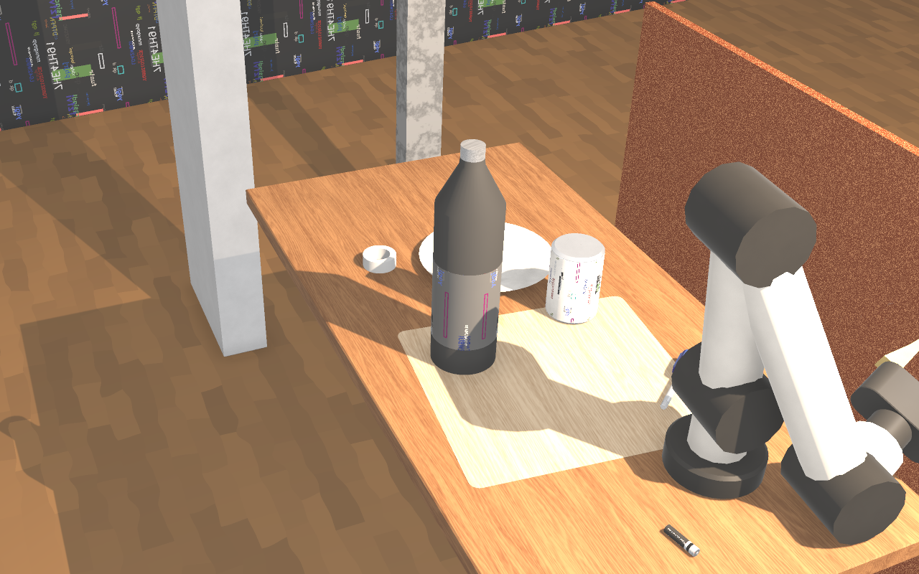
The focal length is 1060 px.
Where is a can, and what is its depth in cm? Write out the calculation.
Pixel: (574, 278)
Opposite edges: (568, 323), (580, 233)
Size in pixels = sqrt((580 - 568)**2 + (323 - 233)**2) = 91 px
Actual size ~ 12.6 cm
Distance from the camera = focal length * actual size / size in pixels = 1060 * 12.6 / 91 = 146.8 cm
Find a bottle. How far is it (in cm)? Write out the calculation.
Pixel: (467, 265)
Opposite edges: (433, 255), (502, 258)
Size in pixels = sqrt((502 - 433)**2 + (258 - 255)**2) = 69 px
Actual size ~ 8.5 cm
Distance from the camera = focal length * actual size / size in pixels = 1060 * 8.5 / 69 = 130.6 cm
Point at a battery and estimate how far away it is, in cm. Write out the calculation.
Pixel: (681, 540)
Opposite edges: (665, 527), (697, 553)
Size in pixels = sqrt((697 - 665)**2 + (553 - 527)**2) = 41 px
Actual size ~ 4.3 cm
Distance from the camera = focal length * actual size / size in pixels = 1060 * 4.3 / 41 = 111.2 cm
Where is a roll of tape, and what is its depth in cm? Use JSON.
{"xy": [381, 254], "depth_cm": 160.9}
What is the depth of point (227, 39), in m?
2.185
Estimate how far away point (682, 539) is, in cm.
114.1
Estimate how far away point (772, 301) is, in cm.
105.8
